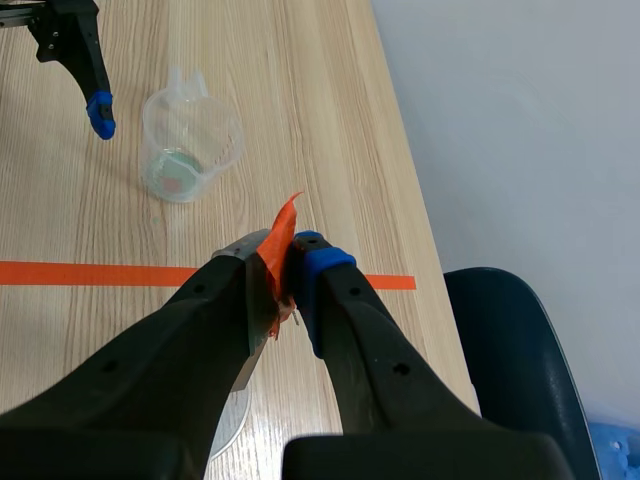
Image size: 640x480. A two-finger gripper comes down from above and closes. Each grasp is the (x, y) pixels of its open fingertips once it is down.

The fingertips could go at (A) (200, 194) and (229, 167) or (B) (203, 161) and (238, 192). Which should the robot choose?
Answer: B

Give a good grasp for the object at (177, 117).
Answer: [[122, 116], [168, 148]]

